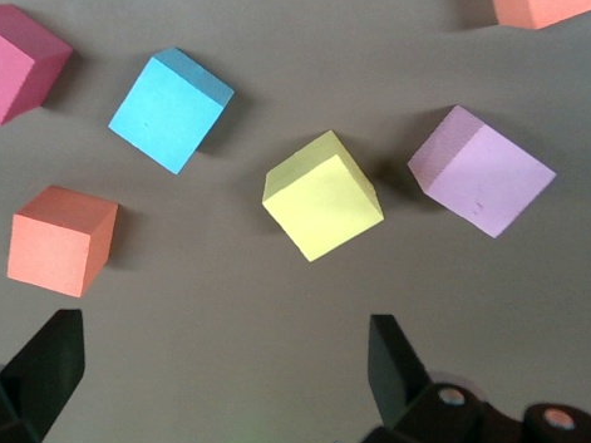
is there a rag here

no

At which pixel can you see a light blue block, and how far away, in centimetres?

[171, 109], 33 centimetres

Find a lilac-pink block. Give the pixel, then the depth in centimetres.

[479, 170], 33 centimetres

Does this frame include the orange block?

yes

